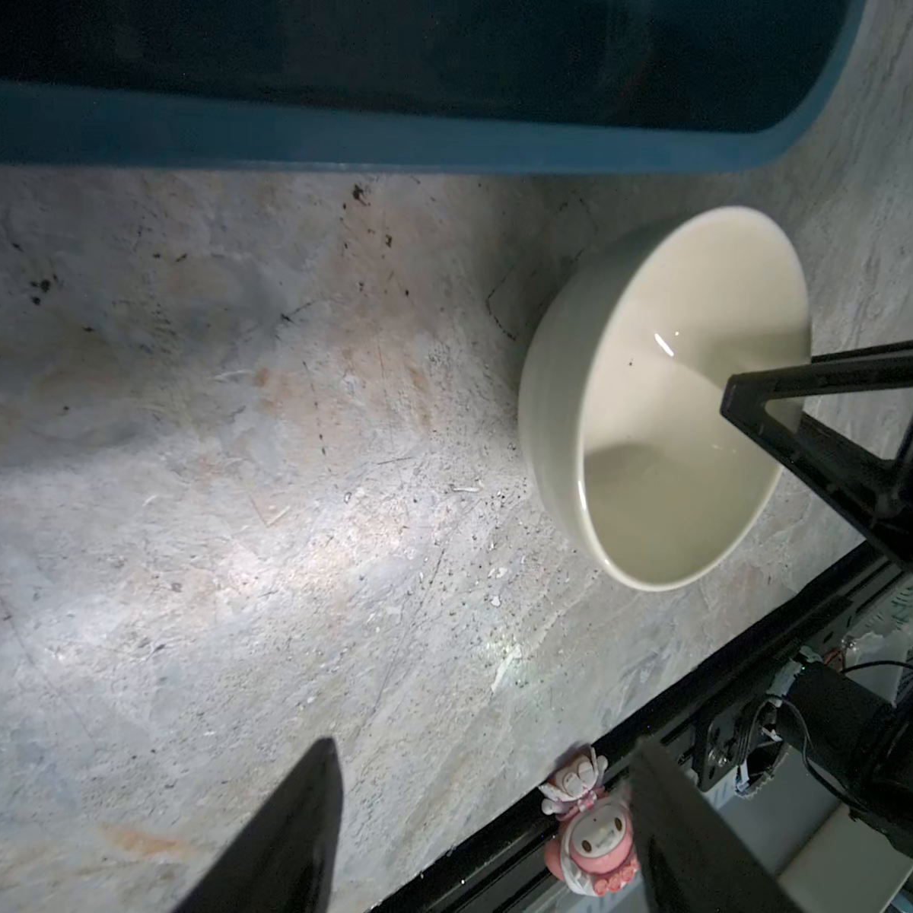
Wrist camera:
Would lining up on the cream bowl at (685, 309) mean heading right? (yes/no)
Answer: yes
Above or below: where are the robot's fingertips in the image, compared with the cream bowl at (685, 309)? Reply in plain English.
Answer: The robot's fingertips appear below the cream bowl at (685, 309) in the image.
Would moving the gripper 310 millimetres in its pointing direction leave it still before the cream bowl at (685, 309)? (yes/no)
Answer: no
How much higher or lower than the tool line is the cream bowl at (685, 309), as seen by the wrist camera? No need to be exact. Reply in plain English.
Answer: 52 millimetres up in the wrist view.
